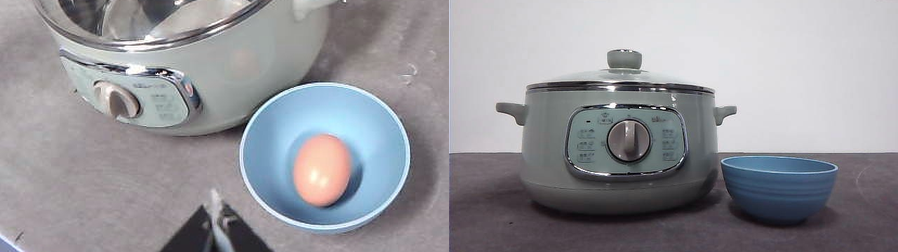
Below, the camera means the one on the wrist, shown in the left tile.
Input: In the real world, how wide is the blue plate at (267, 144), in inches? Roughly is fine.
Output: Somewhere near 5 in.
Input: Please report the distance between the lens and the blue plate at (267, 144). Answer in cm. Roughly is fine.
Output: About 39 cm from the camera.
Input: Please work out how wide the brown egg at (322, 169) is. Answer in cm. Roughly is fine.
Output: 4 cm
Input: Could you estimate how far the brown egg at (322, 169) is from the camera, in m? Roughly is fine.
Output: Its depth is about 0.37 m.
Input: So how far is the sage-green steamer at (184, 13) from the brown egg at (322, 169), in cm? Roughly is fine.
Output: The distance is about 24 cm.
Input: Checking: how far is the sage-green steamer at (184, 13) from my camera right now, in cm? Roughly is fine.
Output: Around 52 cm.
